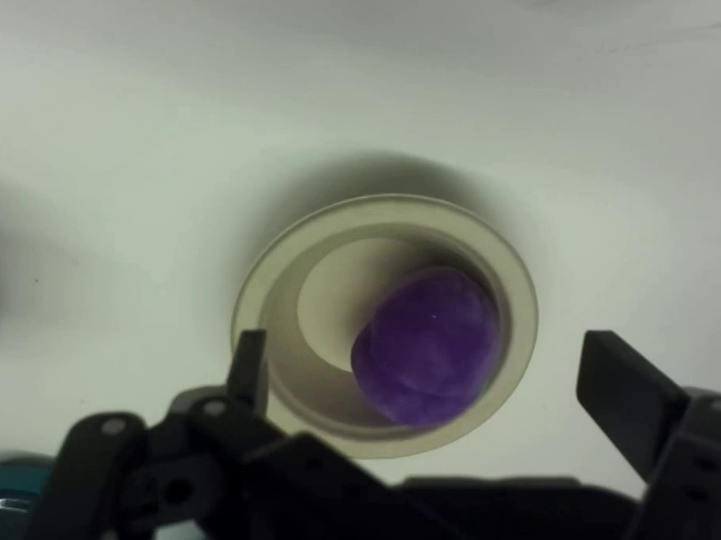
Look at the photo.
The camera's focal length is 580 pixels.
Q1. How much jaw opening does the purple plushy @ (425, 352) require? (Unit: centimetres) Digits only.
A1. 6.5

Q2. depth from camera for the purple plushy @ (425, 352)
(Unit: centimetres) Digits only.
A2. 27.6

